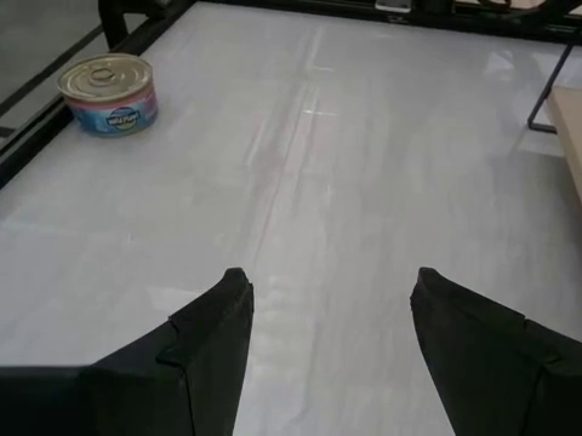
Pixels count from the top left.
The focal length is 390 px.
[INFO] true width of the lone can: 77 mm.
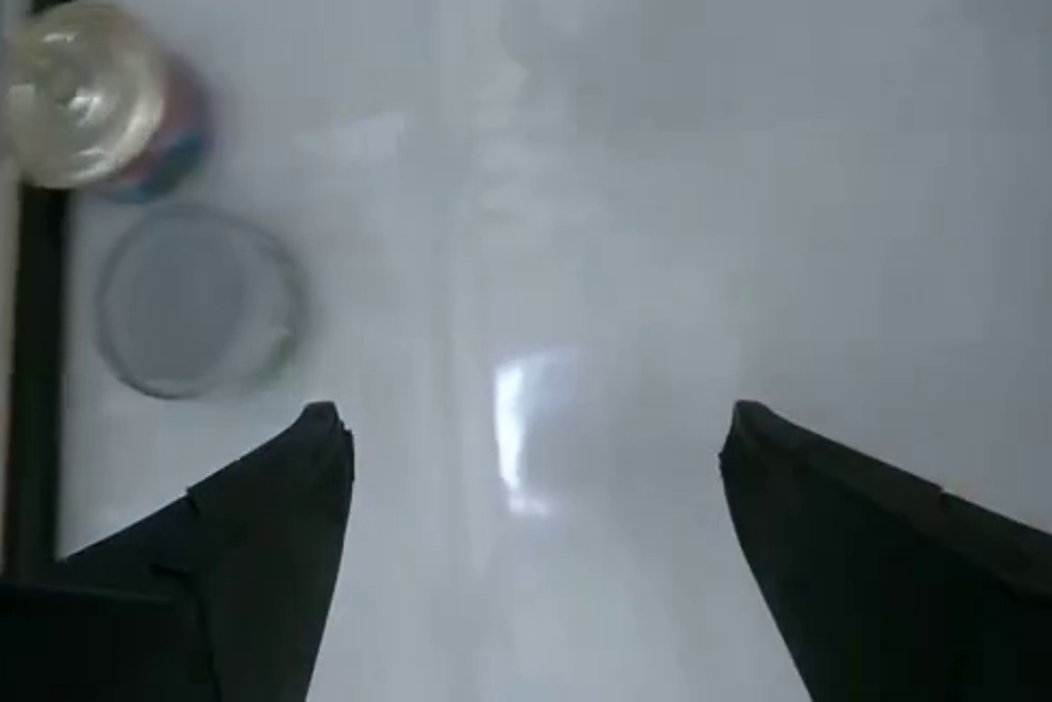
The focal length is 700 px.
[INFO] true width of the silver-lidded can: 85 mm.
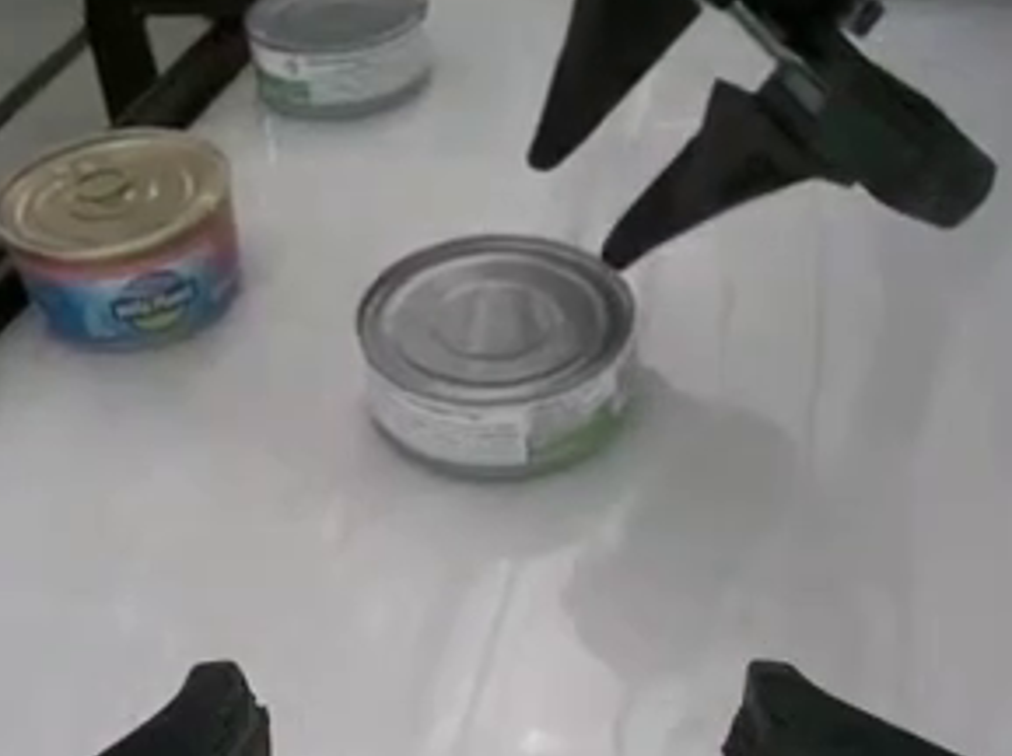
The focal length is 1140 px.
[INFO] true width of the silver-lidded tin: 84 mm.
